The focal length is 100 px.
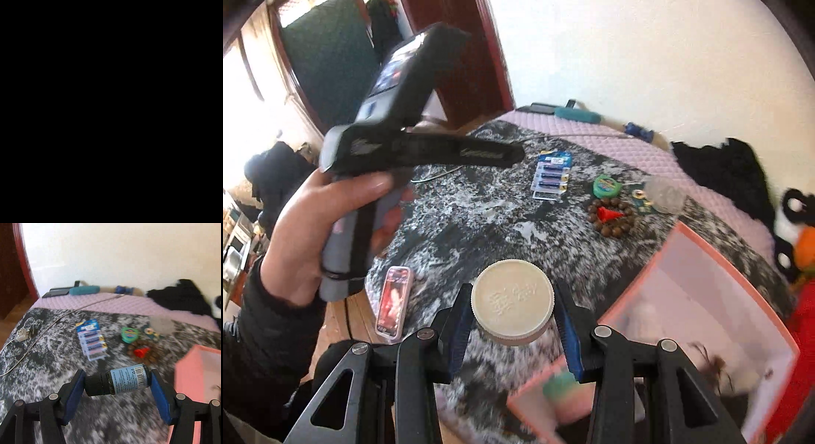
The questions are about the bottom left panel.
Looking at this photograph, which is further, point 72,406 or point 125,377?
point 125,377

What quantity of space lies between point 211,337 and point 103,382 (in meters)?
0.641

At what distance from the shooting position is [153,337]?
16.51 inches

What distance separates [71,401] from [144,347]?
345mm

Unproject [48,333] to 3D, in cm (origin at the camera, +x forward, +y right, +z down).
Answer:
(43.8, -27.7, 0.0)

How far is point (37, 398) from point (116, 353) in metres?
0.326

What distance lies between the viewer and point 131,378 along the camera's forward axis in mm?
97

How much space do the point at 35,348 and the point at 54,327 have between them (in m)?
0.129

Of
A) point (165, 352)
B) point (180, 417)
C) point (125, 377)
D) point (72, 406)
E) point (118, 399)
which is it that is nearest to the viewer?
point (180, 417)

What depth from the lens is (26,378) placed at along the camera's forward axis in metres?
0.304

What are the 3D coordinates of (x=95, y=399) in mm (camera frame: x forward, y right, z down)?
(283, -47, 191)

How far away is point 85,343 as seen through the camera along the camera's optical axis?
0.407m

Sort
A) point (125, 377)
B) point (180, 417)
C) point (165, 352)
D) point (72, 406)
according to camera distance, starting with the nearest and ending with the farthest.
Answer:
point (180, 417), point (72, 406), point (125, 377), point (165, 352)

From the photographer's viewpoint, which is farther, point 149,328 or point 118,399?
point 149,328

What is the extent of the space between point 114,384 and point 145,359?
11.34 inches

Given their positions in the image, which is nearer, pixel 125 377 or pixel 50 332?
pixel 125 377

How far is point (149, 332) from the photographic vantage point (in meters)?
0.432

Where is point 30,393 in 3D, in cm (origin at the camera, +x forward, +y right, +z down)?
(27.3, -28.3, 20.4)

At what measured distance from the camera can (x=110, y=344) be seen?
40.7 centimetres

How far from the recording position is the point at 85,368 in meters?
0.347

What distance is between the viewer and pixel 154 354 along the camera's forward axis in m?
0.370

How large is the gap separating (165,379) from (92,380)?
0.310 metres

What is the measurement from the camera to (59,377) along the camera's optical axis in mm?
321
